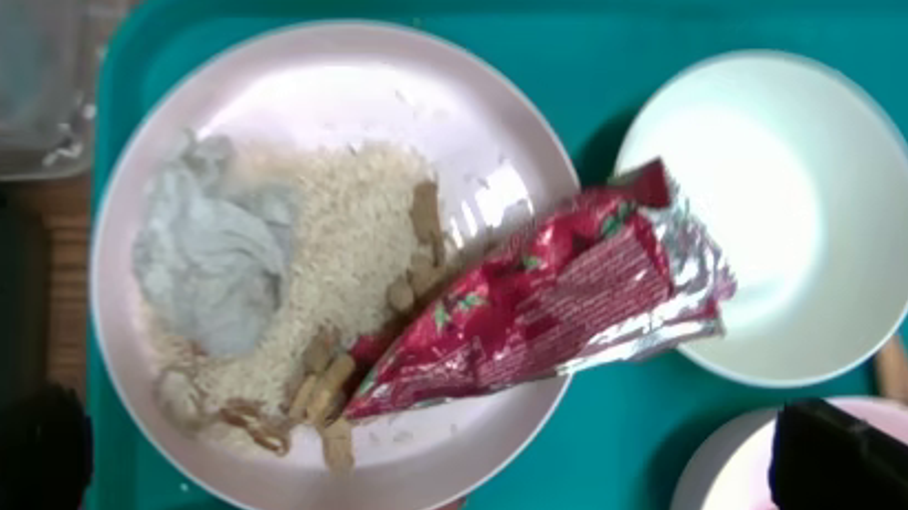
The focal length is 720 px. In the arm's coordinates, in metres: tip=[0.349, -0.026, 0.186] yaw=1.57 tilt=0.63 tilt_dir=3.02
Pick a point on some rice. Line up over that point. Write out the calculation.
Rice: at (354, 241)
Spot straight below the gripper: (392, 347)
Error right in the image ≈ -0.014 m
Error up in the image ≈ 0.037 m
Image right, in the arm's axes = (cos(yaw), sin(yaw)) = (cos(1.57), sin(1.57)) = (0.001, 1.000)
Image up, in the arm's axes = (-sin(yaw), cos(yaw)) = (-1.000, 0.001)
Move = error right · image right + error up · image up = -0.014 · (0.001, 1.000) + 0.037 · (-1.000, 0.001) = (-0.037, -0.014) m
Target = tip + move = (0.349, -0.026) + (-0.037, -0.014) = (0.312, -0.040) m
Length of the move = √((-0.037)² + (-0.014)²) = 0.040 m
Lined up already (within 0.02 m)? 0.040 ≥ 0.02, so no
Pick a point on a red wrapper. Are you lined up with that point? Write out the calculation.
Red wrapper: at (604, 285)
Spot straight below the gripper: (392, 347)
Error right in the image ≈ 0.059 m
Error up in the image ≈ 0.020 m
Image right, in the arm's axes = (cos(yaw), sin(yaw)) = (cos(1.57), sin(1.57)) = (0.001, 1.000)
Image up, in the arm's axes = (-sin(yaw), cos(yaw)) = (-1.000, 0.001)
Move = error right · image right + error up · image up = 0.059 · (0.001, 1.000) + 0.020 · (-1.000, 0.001) = (-0.020, 0.059) m
Target = tip + move = (0.349, -0.026) + (-0.020, 0.059) = (0.329, 0.033) m
Length of the move = √((-0.020)² + 0.059²) = 0.062 m
Lined up (within 0.02 m)? 0.062 ≥ 0.02, so no
